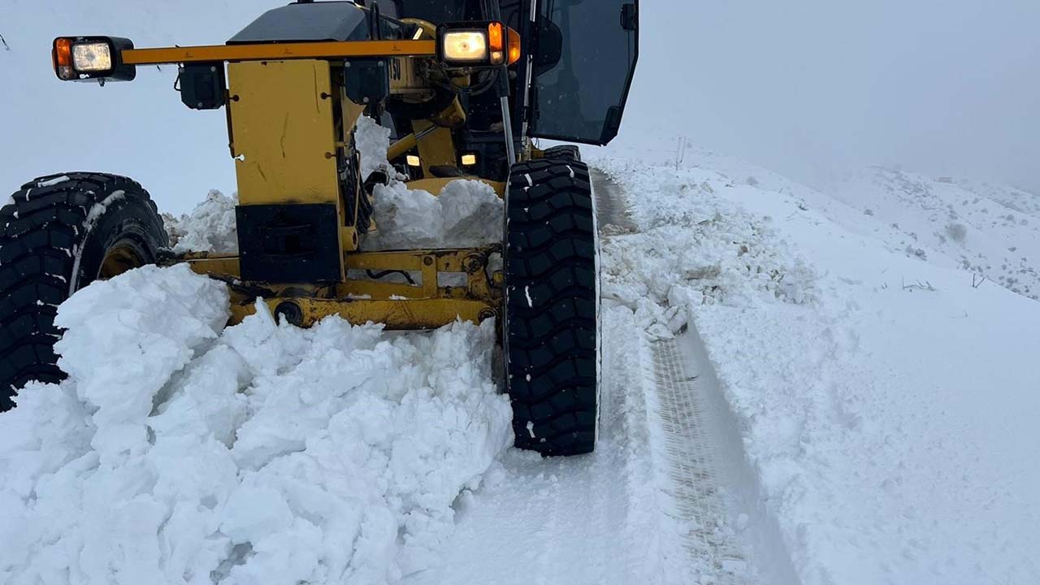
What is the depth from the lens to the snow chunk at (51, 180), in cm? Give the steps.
Edge pixels: (37, 186), (68, 177)
Actual size across the view: about 14.4 cm
Apparent size = sqrt((68 - 37)^2 + (186 - 177)^2) = 32 px
Focal length: about 700 px
Distance = focal length * actual size / apparent size = 700 * 14.4 / 32 = 315.0 cm
